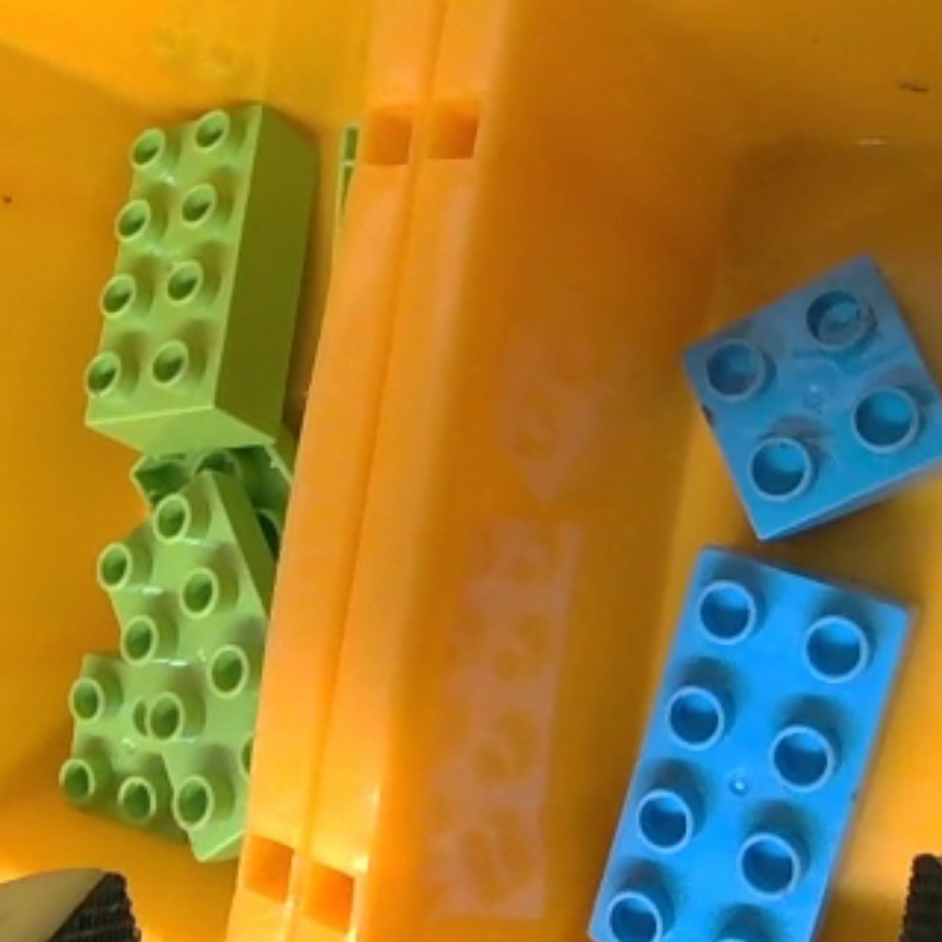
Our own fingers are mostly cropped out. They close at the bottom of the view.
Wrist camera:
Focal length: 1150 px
Where does the lime brick located at 186,375 sit laterally compared with the fingertips? In cm, please. Roughly is fine.
left by 6
Is the studs-up blue brick located at 781,663 less than 6 cm from the gripper's fingertips?
No
How far in front of the end effector tip, along its axis, is the lime brick located at 186,375? In cm, please. Roughly is fine. Just the number.
12
